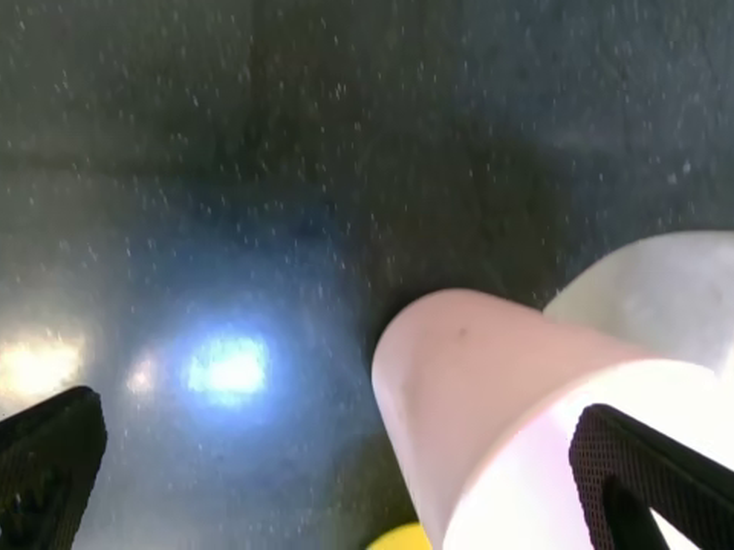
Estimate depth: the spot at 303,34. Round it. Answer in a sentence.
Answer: It's about 6 in away.
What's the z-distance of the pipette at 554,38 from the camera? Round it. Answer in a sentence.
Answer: I can't spot any pipette.
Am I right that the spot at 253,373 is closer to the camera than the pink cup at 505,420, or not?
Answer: nope
